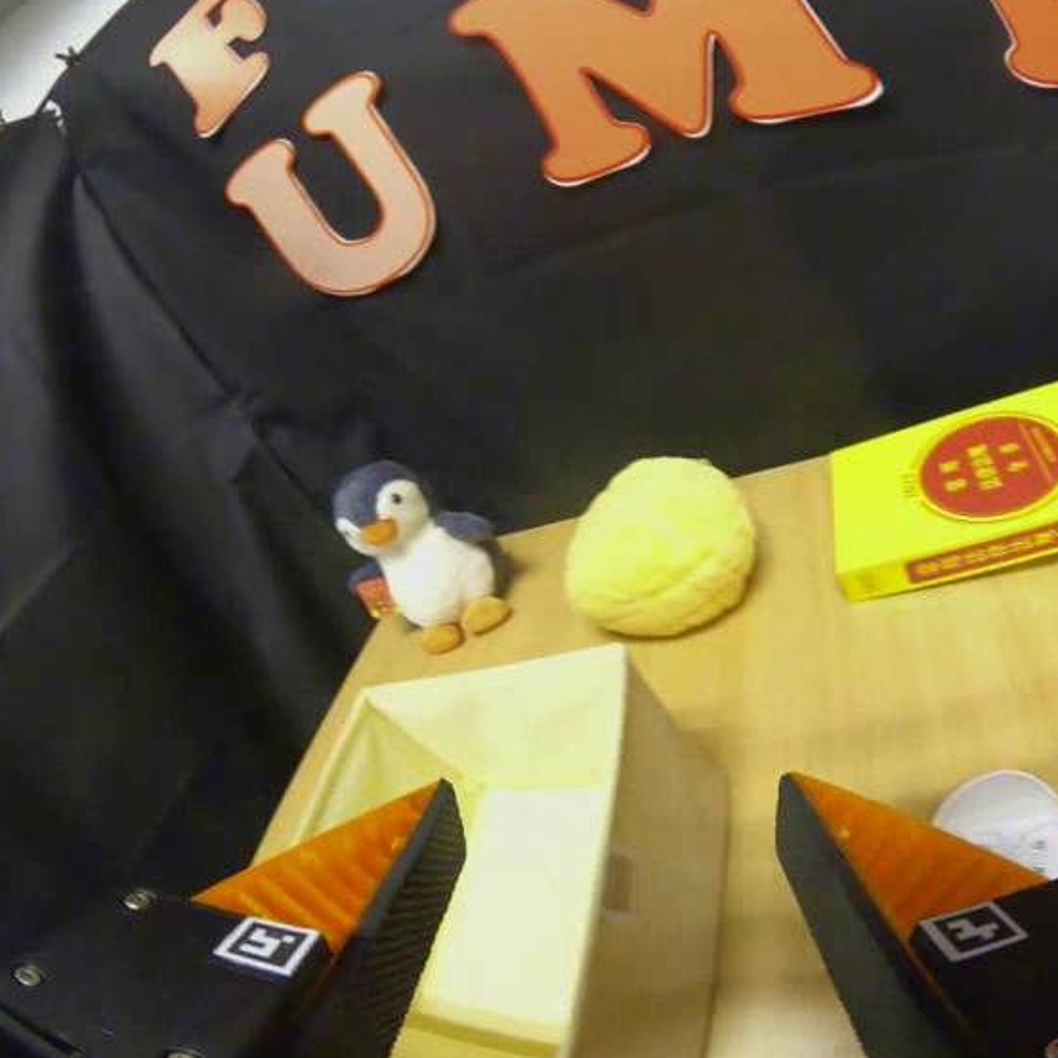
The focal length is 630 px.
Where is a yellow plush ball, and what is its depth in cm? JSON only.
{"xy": [661, 550], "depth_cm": 47.0}
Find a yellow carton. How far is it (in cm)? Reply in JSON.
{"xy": [1018, 478], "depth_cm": 40.4}
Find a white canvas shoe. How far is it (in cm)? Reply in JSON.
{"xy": [1001, 812], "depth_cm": 25.8}
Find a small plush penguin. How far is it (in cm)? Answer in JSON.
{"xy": [424, 541], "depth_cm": 61.7}
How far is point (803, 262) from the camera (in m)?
0.57
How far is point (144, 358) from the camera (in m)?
0.78
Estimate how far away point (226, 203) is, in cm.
65.0
